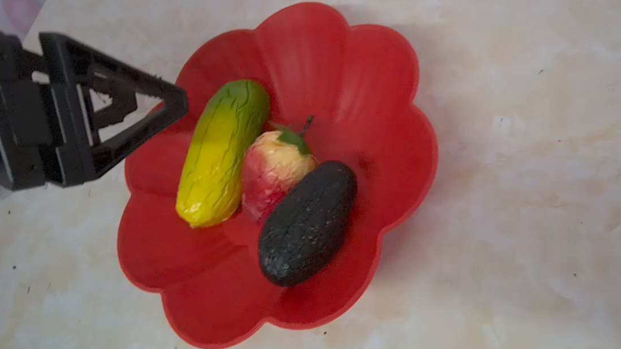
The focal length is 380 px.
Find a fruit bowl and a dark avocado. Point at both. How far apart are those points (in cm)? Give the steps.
Fruit bowl: at (334, 71), depth: about 31.7 cm
Dark avocado: at (304, 229), depth: about 25.1 cm
Offset across the image: about 12.3 cm
Depth offset = 31.7 - 25.1 = 6.6 cm
Distance = sqrt(offset across the image^2 + depth offset^2) = sqrt(12.3^2 + 6.6^2) = 14.0 cm
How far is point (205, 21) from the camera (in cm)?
42.5
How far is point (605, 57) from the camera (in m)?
0.278
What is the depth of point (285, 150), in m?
0.276
